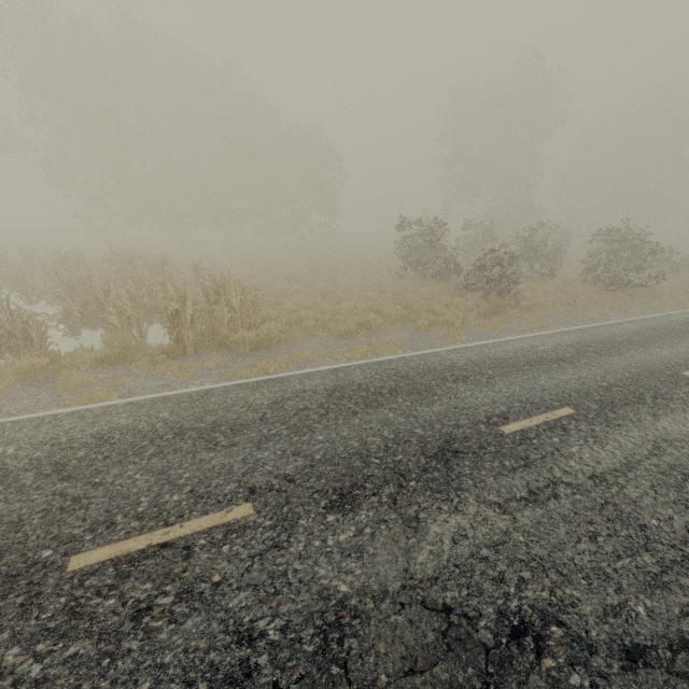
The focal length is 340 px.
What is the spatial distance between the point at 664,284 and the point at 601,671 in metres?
23.0

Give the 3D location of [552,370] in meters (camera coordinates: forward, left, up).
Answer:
(8.06, -4.88, -0.62)

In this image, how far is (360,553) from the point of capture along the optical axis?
141 inches

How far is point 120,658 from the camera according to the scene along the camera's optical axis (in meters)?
2.69

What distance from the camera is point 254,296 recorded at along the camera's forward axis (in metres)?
11.0

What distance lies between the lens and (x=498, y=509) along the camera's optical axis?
4168mm

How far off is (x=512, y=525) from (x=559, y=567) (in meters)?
0.55

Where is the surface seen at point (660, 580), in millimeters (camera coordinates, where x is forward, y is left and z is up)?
(3449, -3164, -2366)

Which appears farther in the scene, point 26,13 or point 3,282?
point 26,13

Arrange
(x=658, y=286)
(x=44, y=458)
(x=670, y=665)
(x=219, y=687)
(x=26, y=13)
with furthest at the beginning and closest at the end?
(x=26, y=13) > (x=658, y=286) > (x=44, y=458) > (x=670, y=665) > (x=219, y=687)

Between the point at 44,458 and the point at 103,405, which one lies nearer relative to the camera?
the point at 44,458

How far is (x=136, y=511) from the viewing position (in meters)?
3.97

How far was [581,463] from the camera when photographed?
5.01 m

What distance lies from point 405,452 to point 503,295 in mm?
12885

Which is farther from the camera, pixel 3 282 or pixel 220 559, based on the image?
pixel 3 282

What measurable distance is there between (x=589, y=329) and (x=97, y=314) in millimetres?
16522

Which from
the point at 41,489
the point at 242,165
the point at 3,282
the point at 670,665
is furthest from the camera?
the point at 242,165

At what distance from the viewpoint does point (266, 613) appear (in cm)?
302

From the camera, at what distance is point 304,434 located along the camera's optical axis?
17.9 feet

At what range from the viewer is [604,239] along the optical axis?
19.1 meters

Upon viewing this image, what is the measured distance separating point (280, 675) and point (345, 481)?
2.08 metres

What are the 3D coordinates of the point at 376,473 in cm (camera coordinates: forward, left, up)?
(468, -43, -175)
